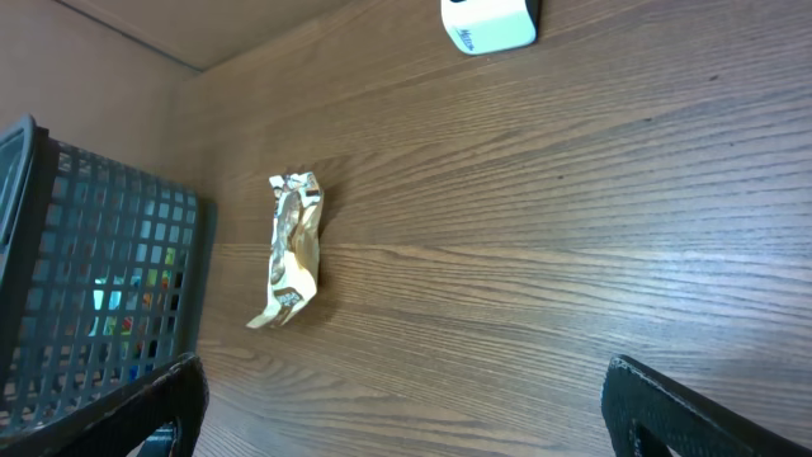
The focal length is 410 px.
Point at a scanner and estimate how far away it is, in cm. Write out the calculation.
Location: (489, 23)
Opposite edges: (444, 27), (537, 27)
Span in the image = 537 - 444 = 93 px
True span: about 9.3 cm
Depth = focal length * true span / span in the image = 410 * 9.3 / 93 = 41.0 cm
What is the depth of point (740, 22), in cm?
31.7
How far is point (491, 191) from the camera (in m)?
0.420
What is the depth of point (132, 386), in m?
0.075
